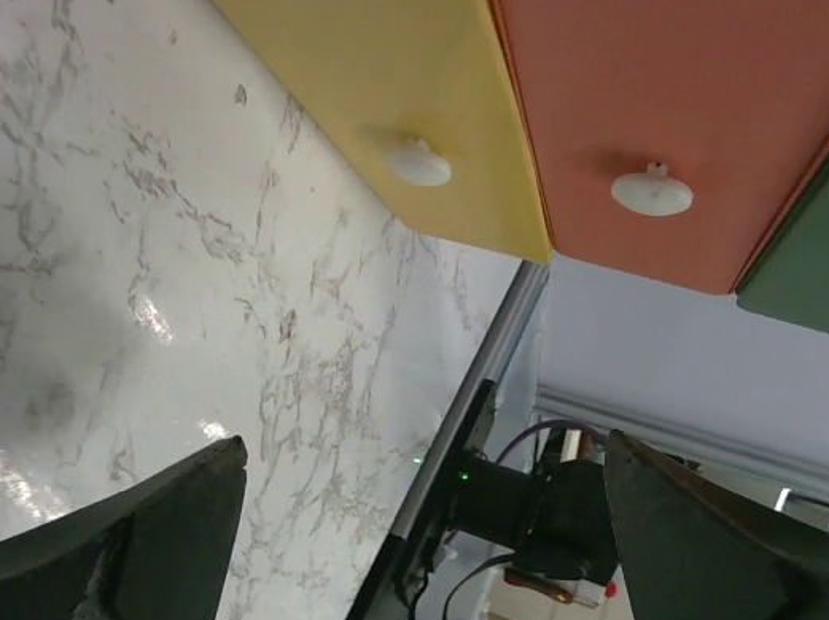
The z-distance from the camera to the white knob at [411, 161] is 18.3 cm.
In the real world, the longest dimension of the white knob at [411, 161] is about 1.7 cm.
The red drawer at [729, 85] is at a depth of 11.9 cm.
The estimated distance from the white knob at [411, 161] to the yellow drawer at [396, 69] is 4.0 cm.
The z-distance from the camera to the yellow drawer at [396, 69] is 14.4 cm.
